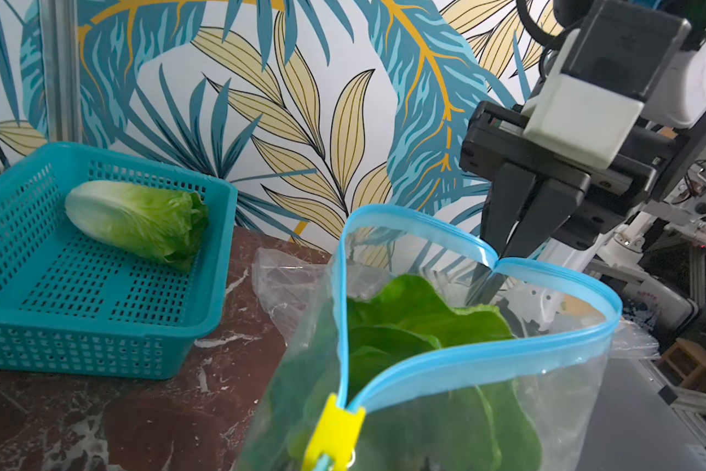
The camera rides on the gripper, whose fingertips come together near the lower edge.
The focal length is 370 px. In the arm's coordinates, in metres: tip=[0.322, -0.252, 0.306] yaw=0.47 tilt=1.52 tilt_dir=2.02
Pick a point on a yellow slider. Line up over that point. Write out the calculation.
Yellow slider: at (333, 440)
Going straight down, the gripper lands at: (359, 469)
Gap right in the picture ~ -0.012 m
Gap up in the picture ~ -0.005 m (as if seen from straight overhead; perspective puts the point's pixel above the landing spot)
Picture right, in the arm's axes = (cos(yaw), sin(yaw)) = (cos(0.47), sin(0.47)) = (0.892, 0.453)
Picture up, in the arm's axes = (-sin(yaw), cos(yaw)) = (-0.453, 0.892)
Move = gap right * picture right + gap up * picture up = -0.012 * (0.892, 0.453) + (-0.005) * (-0.453, 0.892) = (-0.008, -0.010) m
Target = tip + move = (0.322, -0.252) + (-0.008, -0.010) = (0.314, -0.262) m
Length of the move = sqrt((-0.008)**2 + (-0.010)**2) = 0.013 m
Already lined up (within 0.02 m)? 0.013 < 0.02, so yes
